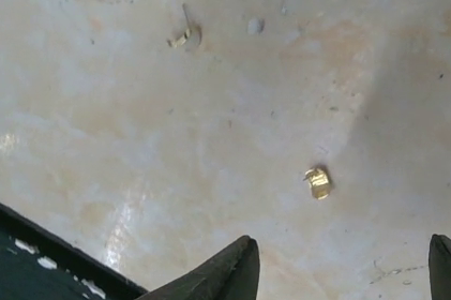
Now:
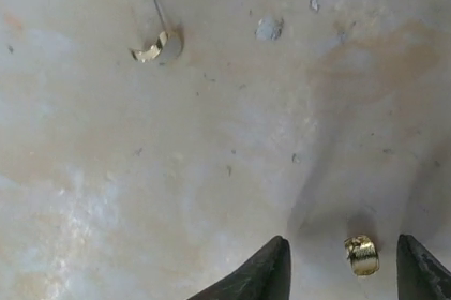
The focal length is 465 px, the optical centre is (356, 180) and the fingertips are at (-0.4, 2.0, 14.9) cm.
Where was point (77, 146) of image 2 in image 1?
[131, 107]
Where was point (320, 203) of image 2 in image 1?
[290, 146]
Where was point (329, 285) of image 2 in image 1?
[298, 208]
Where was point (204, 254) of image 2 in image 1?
[212, 187]
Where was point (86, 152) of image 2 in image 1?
[136, 112]
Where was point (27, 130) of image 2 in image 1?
[99, 96]
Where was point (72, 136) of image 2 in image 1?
[128, 101]
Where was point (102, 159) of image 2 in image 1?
[147, 117]
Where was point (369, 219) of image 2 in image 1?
[323, 157]
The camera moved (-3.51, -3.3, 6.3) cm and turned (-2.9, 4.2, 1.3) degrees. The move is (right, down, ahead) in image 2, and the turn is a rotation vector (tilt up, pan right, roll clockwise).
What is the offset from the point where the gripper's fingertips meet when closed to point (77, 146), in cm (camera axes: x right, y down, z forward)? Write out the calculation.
Match in image 1: (131, 107)
Lens distortion: small
With the camera's turn undone = (131, 107) rotated by (2.9, -4.2, -1.3) degrees = (83, 85)
Disparity in y = 85 - 146 = -61 px
Pixels from centre = 85 - 180 = -95 px
Depth = (focal length · move down - pixels from centre · move ahead) / disparity = (465 · (-3.3) - (-95) · 6.3) / (-61) = (-1534.5 - (-598.5)) / (-61) = -936 / (-61) = 15.3 cm
Right of the camera = (x - centre x) · depth / focal length = (77 - 356) · 15.3 / 465 = -9.2 cm
Down from the camera = (y - centre y) · depth / focal length = (146 - 180) · 15.3 / 465 = -1.1 cm
Offset = (right, down, depth) - fingertips = (-9.2, -1.1, 15.3) - (-0.4, 2.0, 14.9) = (-8.8, -3.1, 0.4) cm
Between the fingers? no
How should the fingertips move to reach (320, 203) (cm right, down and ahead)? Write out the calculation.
Match in image 1: (290, 146)
Lens distortion: small
With the camera's turn undone = (290, 146) rotated by (2.9, -4.2, -1.3) degrees = (253, 124)
Disparity in y = 124 - 203 = -79 px
Pixels from centre = 124 - 180 = -56 px
Depth = (focal length · move down - pixels from centre · move ahead) / disparity = (465 · (-3.3) - (-56) · 6.3) / (-79) = (-1534.5 - (-352.8)) / (-79) = -1181.7 / (-79) = 15.0 cm
Right of the camera = (x - centre x) · depth / focal length = (320 - 356) · 15.0 / 465 = -1.2 cm
Down from the camera = (y - centre y) · depth / focal length = (203 - 180) · 15.0 / 465 = 0.7 cm
Offset = (right, down, depth) - fingertips = (-1.2, 0.7, 15.0) - (-0.4, 2.0, 14.9) = (-0.8, -1.3, 0.1) cm
Between the fingers? maybe
